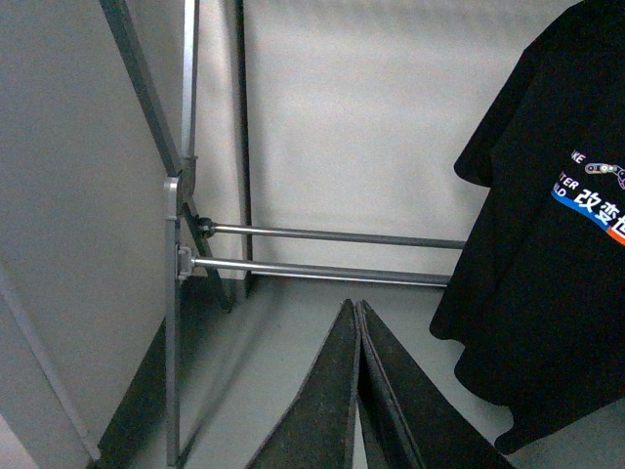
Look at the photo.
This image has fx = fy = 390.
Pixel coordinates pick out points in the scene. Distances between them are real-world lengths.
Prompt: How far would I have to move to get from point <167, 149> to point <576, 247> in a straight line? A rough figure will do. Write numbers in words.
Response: seven hundred eighty-four millimetres

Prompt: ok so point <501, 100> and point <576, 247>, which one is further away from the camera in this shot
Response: point <501, 100>

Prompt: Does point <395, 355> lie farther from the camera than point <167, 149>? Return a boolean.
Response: false

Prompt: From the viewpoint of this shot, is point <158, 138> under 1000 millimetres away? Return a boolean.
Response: true

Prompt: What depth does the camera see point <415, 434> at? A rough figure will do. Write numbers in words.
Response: sixty-two millimetres

